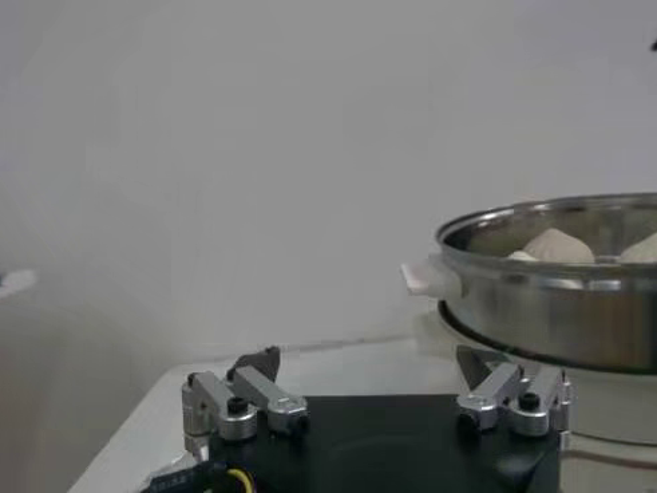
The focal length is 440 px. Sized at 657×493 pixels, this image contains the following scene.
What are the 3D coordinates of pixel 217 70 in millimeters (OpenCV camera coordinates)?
(-160, -254, 644)

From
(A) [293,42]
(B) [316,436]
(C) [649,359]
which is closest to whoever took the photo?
(B) [316,436]

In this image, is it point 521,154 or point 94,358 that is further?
point 94,358

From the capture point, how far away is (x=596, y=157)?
65.7 cm

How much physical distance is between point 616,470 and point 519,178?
46.6cm

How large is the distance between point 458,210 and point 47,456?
82.0cm

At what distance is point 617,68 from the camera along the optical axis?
0.63 m

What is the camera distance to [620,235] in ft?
1.55

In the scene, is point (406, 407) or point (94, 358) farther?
point (94, 358)

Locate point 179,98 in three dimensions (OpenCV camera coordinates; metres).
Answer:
(-0.218, -0.217, 0.655)

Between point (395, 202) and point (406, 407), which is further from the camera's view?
point (395, 202)

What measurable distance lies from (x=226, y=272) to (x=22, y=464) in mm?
513

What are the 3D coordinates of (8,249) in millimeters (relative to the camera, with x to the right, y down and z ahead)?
(-505, 5, 710)

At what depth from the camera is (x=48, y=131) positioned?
0.67 meters

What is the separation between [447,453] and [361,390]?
0.46 m

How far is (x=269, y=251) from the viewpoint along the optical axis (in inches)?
27.59

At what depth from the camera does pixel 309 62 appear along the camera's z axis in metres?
0.64

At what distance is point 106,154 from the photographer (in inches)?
26.59

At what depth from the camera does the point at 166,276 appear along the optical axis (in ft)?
2.34

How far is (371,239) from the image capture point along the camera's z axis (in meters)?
0.69

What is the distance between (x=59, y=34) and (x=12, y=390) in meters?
0.58

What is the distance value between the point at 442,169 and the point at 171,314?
489 millimetres

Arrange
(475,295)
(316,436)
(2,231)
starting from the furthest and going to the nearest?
1. (2,231)
2. (475,295)
3. (316,436)
